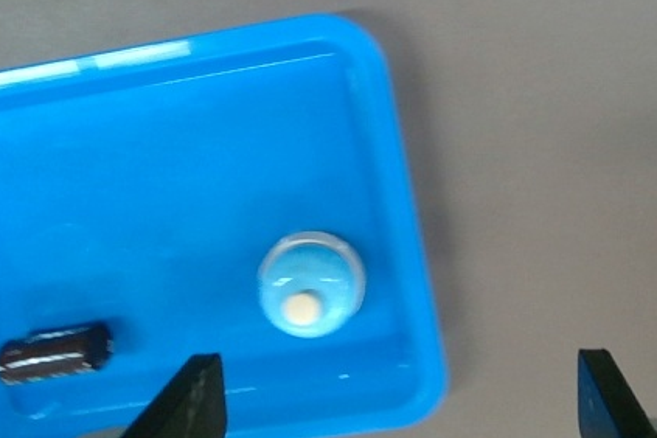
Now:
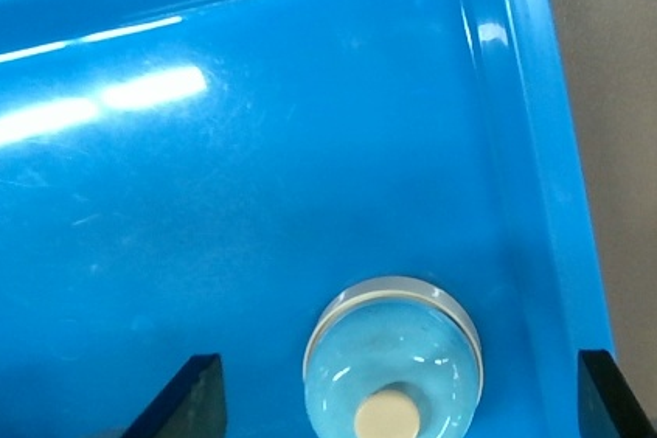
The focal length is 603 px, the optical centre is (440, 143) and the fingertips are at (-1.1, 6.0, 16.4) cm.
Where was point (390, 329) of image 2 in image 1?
[305, 262]
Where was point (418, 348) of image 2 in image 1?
[319, 272]
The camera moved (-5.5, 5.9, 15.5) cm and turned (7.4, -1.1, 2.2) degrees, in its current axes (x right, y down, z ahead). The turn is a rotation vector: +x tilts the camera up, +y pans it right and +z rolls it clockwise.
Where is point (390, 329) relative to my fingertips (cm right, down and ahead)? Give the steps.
In image 1: (305, 262)
Lens distortion: small
With the camera's turn undone = (305, 262) rotated by (-7.4, 1.1, -2.2) degrees = (319, 350)
Shift in x = 319 − 390 = -71 px
Pixels from centre = 319 − 440 = -121 px
Depth = (focal length × move right − pixels from centre × move ahead) / shift = (603 × (-5.5) − (-121) × 15.5) / (-71) = (-3316.5 − (-1875.5)) / (-71) = -1441 / (-71) = 20.3 cm
Right of the camera = (x − centre x) × depth / focal length = (390 − 440) × 20.3 / 603 = -1.7 cm
Down from the camera = (y − centre y) × depth / focal length = (329 − 143) × 20.3 / 603 = 6.3 cm
Offset = (right, down, depth) − fingertips = (-1.7, 6.3, 20.3) − (-1.1, 6.0, 16.4) = (-0.6, 0.3, 3.9) cm
Between the fingers? no
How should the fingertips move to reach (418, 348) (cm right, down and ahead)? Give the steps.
In image 1: (319, 272)
Lens distortion: small
With the camera's turn undone = (319, 272) rotated by (-7.4, 1.1, -2.2) degrees = (333, 360)
Shift in x = 333 − 418 = -85 px
Pixels from centre = 333 − 440 = -107 px
Depth = (focal length × move right − pixels from centre × move ahead) / shift = (603 × (-5.5) − (-107) × 15.5) / (-85) = (-3316.5 − (-1658.5)) / (-85) = -1658 / (-85) = 19.5 cm
Right of the camera = (x − centre x) × depth / focal length = (418 − 440) × 19.5 / 603 = -0.7 cm
Down from the camera = (y − centre y) × depth / focal length = (348 − 143) × 19.5 / 603 = 6.6 cm
Offset = (right, down, depth) − fingertips = (-0.7, 6.6, 19.5) − (-1.1, 6.0, 16.4) = (0.4, 0.6, 3.1) cm
Between the fingers? no
